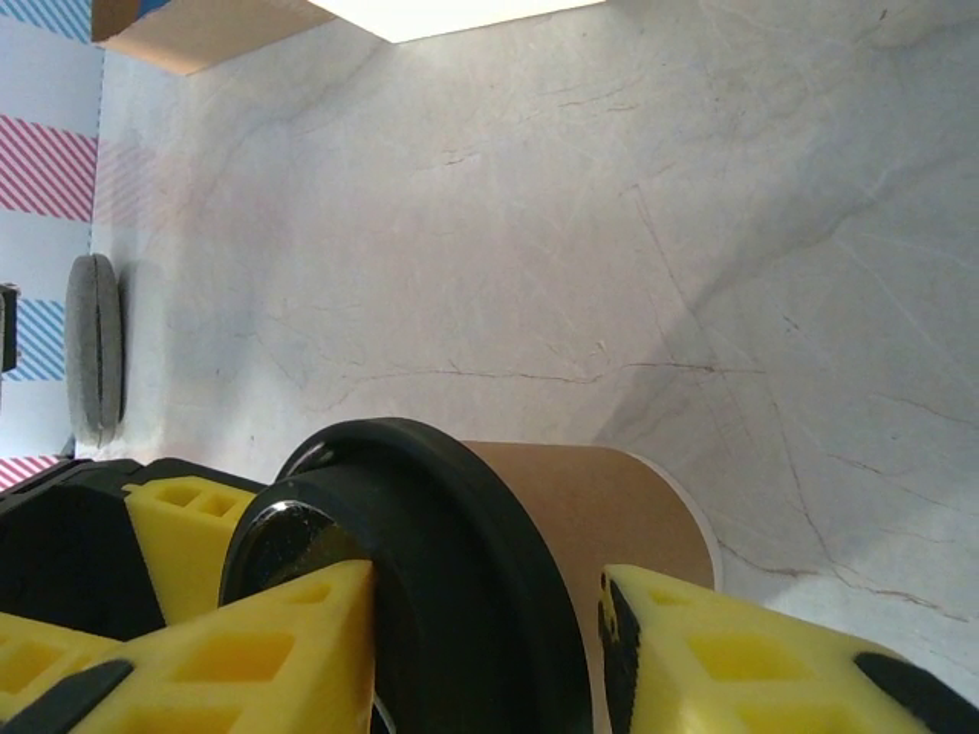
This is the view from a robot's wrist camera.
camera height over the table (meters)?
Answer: 0.159
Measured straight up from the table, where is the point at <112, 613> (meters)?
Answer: 0.108
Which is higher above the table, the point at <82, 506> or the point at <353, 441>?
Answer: point at <82, 506>
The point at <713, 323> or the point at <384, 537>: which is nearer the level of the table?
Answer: point at <713, 323>
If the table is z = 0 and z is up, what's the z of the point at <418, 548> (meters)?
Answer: 0.100
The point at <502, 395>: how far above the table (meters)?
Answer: 0.000
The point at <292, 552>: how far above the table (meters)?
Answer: 0.103
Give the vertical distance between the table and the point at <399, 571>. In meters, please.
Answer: 0.104
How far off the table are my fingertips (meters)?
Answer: 0.090
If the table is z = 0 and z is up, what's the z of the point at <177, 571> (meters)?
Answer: 0.098
